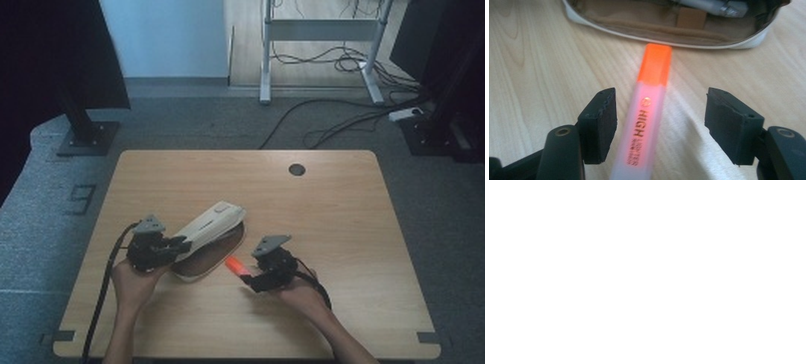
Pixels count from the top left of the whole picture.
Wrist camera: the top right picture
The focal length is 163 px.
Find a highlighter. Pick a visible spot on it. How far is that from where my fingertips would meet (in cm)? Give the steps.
Where the fingertips would meet: at (660, 99), depth ≈ 11.2 cm
Highlighter: at (648, 115), depth ≈ 11.4 cm
Forward = object depth - fingertip depth = 11.4 - 11.2 = 0.2 cm
Right of the fingertips ≈ -0.8 cm
Down from the fingertips ≈ 1.2 cm
Distance = √(forward² + right² + down²) = √(0.2² + (-0.8)² + 1.2²) = 1.5 cm
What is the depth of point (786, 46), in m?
0.15
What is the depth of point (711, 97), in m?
0.09
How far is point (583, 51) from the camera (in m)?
0.16
